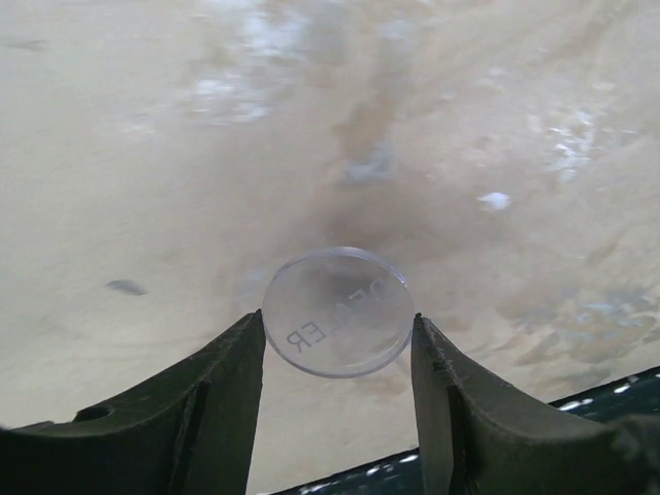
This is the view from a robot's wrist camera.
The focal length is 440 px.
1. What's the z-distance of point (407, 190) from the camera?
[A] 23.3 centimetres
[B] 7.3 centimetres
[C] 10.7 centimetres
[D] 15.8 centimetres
D
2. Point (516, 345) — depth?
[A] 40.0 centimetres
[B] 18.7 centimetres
B
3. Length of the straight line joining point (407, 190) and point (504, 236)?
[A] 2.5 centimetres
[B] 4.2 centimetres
B
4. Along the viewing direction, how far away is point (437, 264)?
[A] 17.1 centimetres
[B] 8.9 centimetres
A
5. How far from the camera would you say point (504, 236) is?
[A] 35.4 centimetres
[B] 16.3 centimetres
B
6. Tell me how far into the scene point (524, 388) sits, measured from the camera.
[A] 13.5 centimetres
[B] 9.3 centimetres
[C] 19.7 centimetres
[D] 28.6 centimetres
C
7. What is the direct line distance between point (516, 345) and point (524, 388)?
2.6 centimetres
